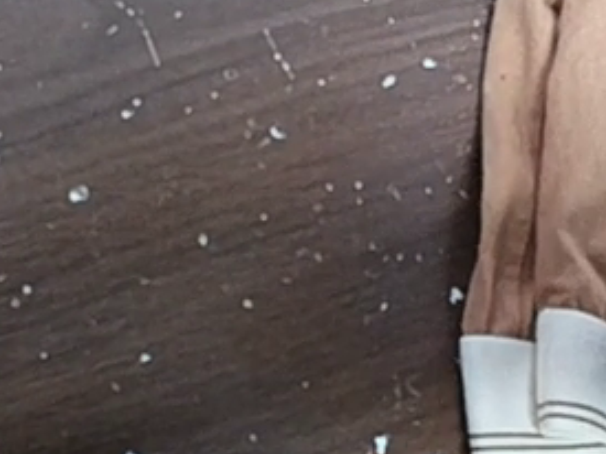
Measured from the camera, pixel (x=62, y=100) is 19.1 centimetres away.
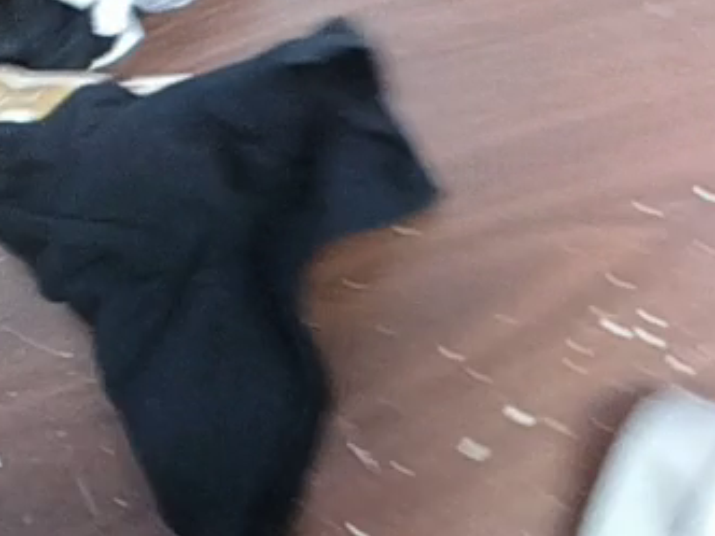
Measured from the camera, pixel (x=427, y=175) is 25.5 centimetres away.
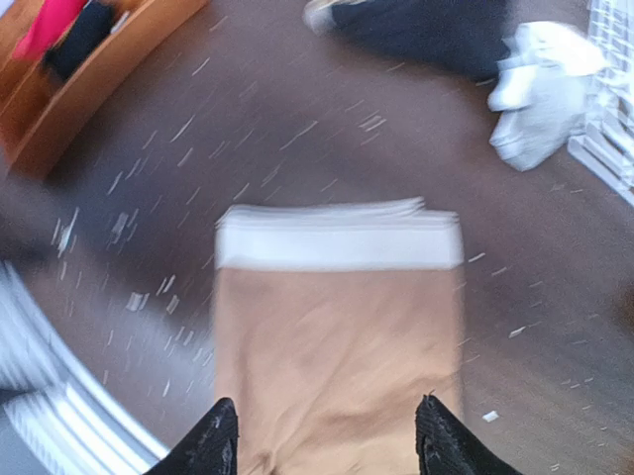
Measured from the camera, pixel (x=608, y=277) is 21.6 centimetres away.
